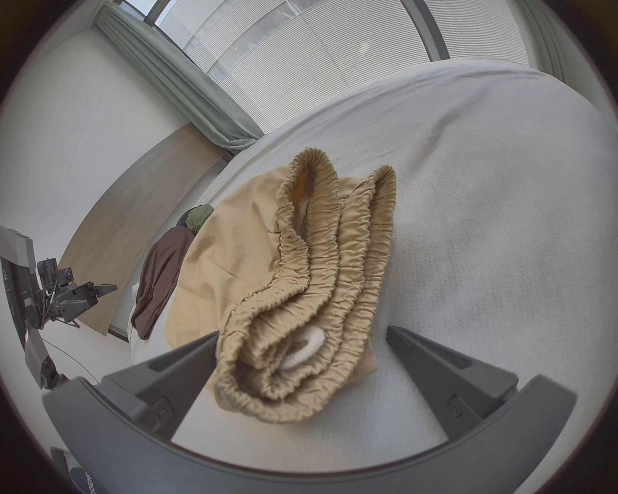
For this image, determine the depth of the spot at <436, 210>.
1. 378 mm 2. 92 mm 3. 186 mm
2. 92 mm
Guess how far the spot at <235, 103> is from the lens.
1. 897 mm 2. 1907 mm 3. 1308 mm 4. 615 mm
1. 897 mm
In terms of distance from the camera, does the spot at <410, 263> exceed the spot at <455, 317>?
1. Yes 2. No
1. Yes
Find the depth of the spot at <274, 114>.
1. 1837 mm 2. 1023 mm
2. 1023 mm
